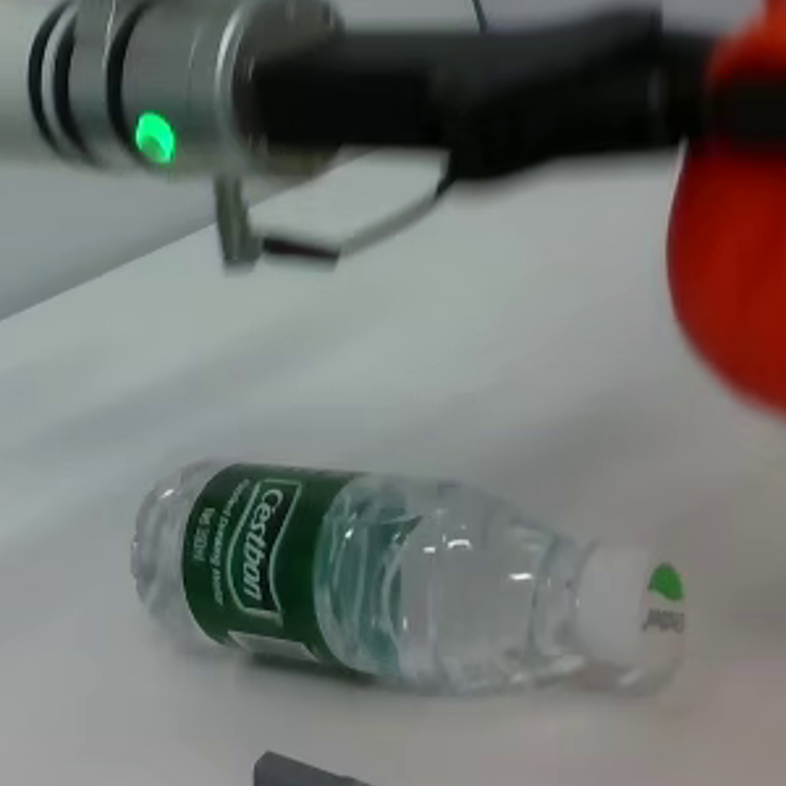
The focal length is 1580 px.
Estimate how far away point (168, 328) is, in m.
0.851
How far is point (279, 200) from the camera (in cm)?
100.5
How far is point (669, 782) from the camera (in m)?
0.412
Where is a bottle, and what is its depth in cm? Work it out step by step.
Pixel: (420, 585)
Opposite edges: (389, 678), (431, 484)
Size in pixels = sqrt((431 - 389)**2 + (678 - 484)**2) = 198 px
Physical size ~ 5.8 cm
Depth = focal length * physical size / size in pixels = 1580 * 5.8 / 198 = 46.3 cm
